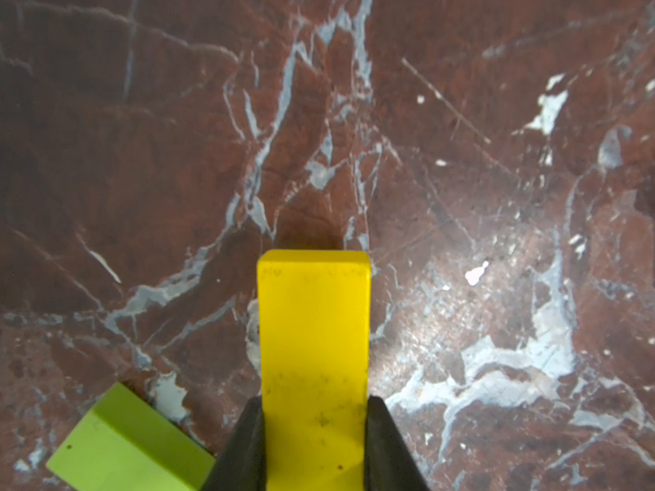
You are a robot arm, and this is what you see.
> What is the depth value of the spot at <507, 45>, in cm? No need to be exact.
9 centimetres
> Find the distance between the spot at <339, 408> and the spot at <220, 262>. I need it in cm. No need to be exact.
6 centimetres
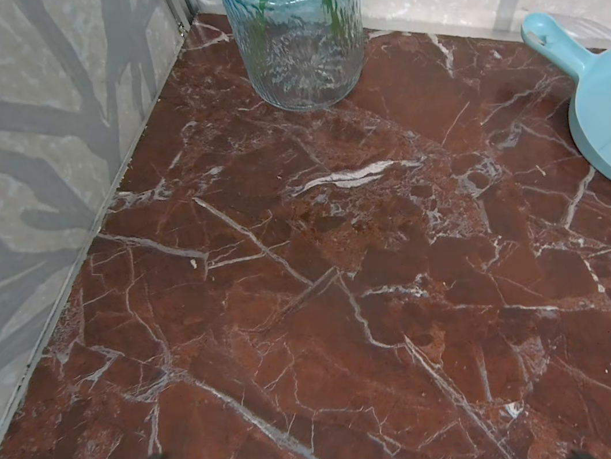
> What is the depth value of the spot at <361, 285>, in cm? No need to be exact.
32 centimetres
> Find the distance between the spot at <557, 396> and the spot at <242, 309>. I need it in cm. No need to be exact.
25 centimetres
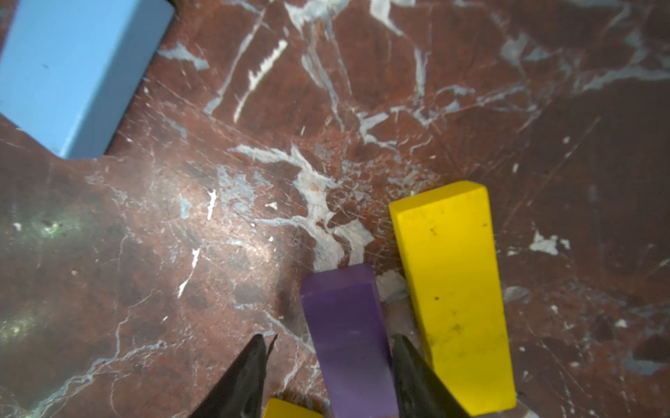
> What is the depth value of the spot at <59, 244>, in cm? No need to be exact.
10 centimetres
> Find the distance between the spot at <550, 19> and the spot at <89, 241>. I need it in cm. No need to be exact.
19 centimetres
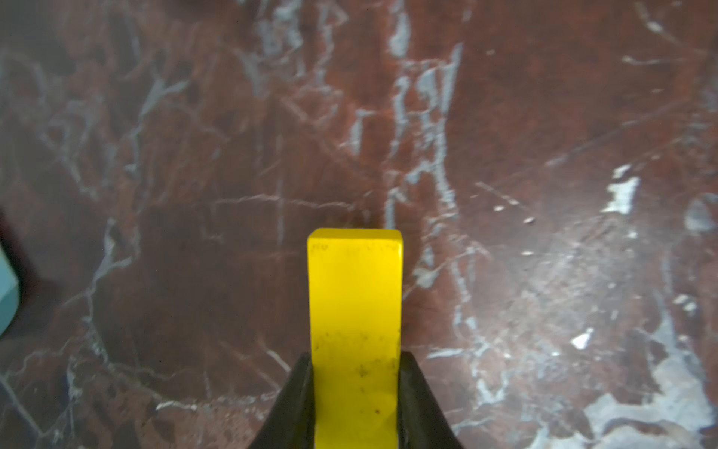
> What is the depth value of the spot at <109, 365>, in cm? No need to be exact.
14 centimetres
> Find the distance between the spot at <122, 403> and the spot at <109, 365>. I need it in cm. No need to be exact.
2 centimetres
